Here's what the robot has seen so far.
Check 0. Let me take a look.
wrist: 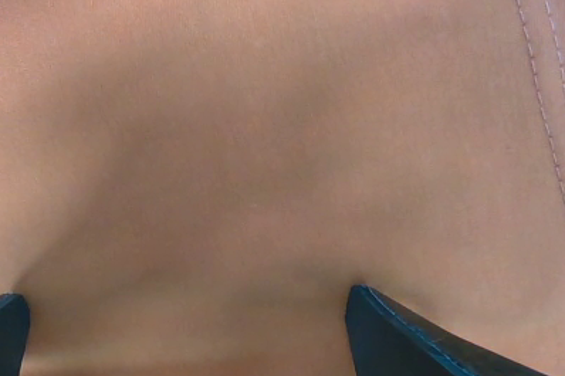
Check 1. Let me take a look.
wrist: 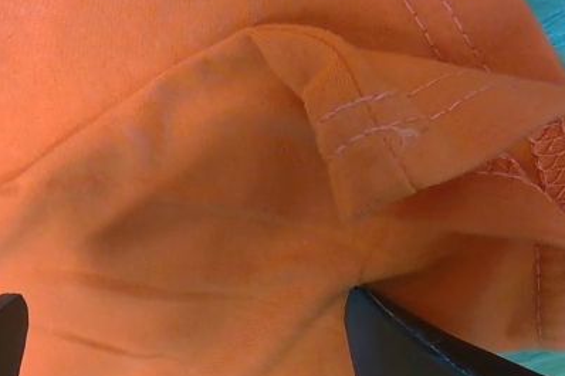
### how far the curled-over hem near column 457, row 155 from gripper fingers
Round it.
8cm

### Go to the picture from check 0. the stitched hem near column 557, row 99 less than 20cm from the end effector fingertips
yes

